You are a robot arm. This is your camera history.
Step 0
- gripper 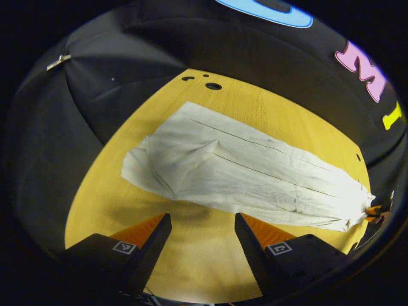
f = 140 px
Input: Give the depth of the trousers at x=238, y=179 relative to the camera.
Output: Around 8.2 inches.
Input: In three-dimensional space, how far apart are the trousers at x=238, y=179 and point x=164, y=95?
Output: Around 11.6 inches.
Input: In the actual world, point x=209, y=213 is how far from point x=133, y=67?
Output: Around 21.5 inches.
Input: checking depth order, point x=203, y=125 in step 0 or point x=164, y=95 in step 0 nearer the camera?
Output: Point x=203, y=125 in step 0.
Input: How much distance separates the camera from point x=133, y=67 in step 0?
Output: Around 13.6 inches.
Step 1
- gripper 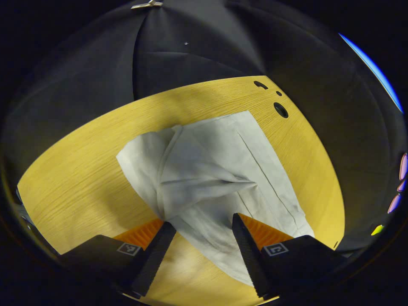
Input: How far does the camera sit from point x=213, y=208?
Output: Around 5.8 inches.
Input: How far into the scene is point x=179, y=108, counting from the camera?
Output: Around 7.5 inches.
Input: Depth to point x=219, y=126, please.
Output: Around 7.9 inches.
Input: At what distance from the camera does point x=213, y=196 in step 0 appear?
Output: Around 7.3 inches.
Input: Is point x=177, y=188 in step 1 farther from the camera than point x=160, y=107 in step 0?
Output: No.
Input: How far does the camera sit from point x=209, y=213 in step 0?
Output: Around 7.0 inches.
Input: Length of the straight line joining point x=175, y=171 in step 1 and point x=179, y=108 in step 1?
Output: Around 4.2 inches.
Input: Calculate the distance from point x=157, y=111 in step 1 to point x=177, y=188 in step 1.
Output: Around 4.8 inches.
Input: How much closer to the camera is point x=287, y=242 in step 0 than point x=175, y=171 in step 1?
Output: 3.5 inches.
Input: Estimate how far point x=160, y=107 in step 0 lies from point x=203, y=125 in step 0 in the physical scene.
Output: Around 4.5 inches.
